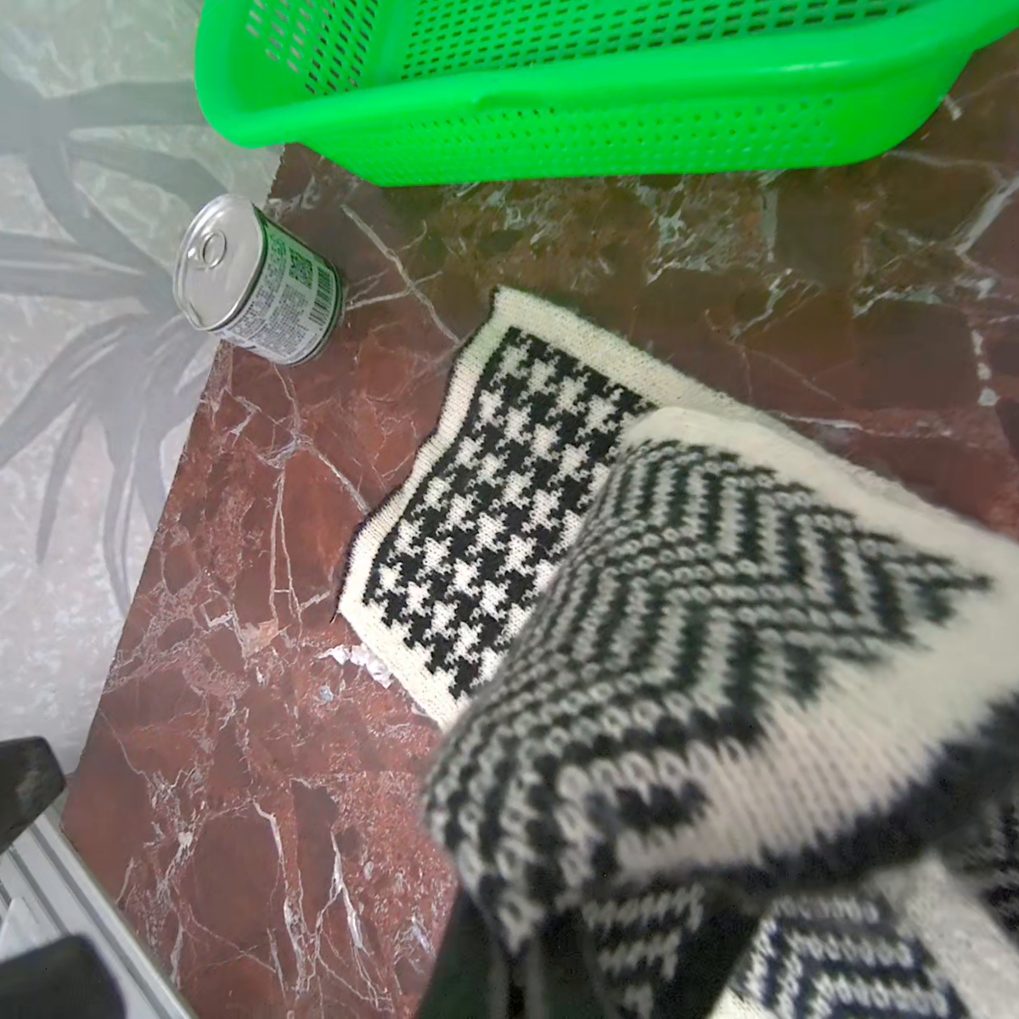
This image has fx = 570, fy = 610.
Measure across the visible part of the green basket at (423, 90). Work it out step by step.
Actual size ≈ 33.1 cm
Edges: (198, 92), (946, 92)
Size in the image = 946 − 198 = 748 px
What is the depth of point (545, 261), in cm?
30.3
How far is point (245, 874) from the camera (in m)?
0.343
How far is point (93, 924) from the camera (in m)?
0.397
